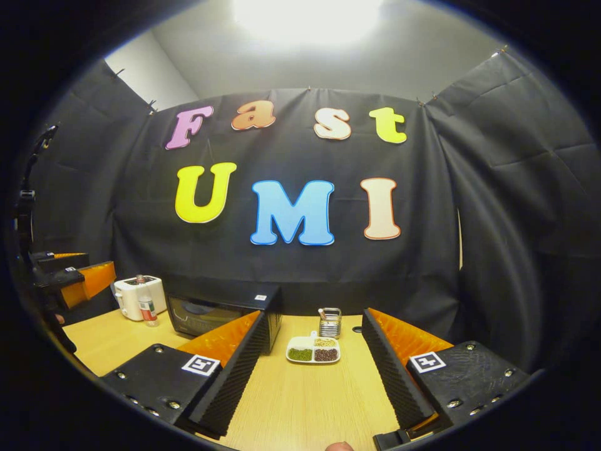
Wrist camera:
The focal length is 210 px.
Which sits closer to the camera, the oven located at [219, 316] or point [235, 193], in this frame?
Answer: The oven located at [219, 316] is closest.
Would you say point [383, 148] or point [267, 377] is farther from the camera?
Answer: Point [383, 148] is the more distant one.
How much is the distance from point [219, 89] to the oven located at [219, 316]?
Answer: About 103.6 in apart.
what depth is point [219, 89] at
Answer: That's 68.9 in.
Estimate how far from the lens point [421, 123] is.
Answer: About 33.3 in from the camera.
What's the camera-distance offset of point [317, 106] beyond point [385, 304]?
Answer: The gap is 4.9 in.
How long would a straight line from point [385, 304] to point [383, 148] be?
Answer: It's about 32.1 in.
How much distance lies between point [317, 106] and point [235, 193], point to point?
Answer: ~26.5 in
